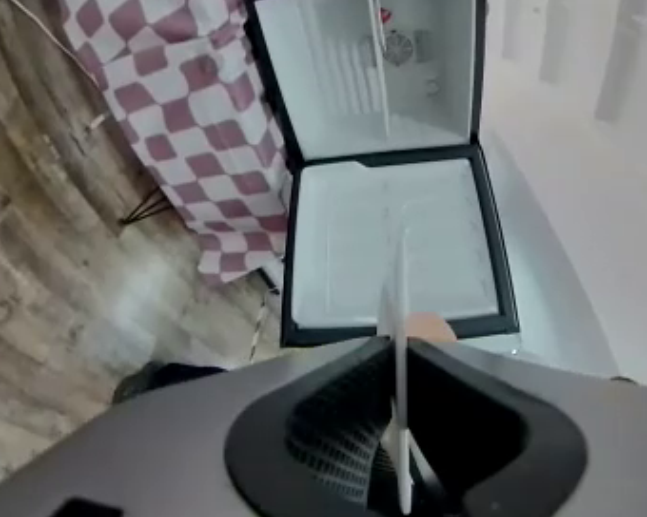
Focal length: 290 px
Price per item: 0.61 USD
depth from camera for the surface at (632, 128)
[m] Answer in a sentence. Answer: From the look of it, the surface at (632, 128) is 1.70m from the camera.
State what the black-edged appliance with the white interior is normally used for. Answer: Keeping food and drinks cold
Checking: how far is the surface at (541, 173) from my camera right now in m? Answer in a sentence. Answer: The surface at (541, 173) lies at roughly 2.28m from the camera.
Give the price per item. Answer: The price per item is 0.61 USD.
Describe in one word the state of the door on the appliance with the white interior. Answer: Open
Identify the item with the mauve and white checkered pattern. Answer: It is a checkered cloth.
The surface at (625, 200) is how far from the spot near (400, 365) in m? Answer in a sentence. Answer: The estimated distance from the surface at (625, 200) to the spot near (400, 365) is 3.24m.
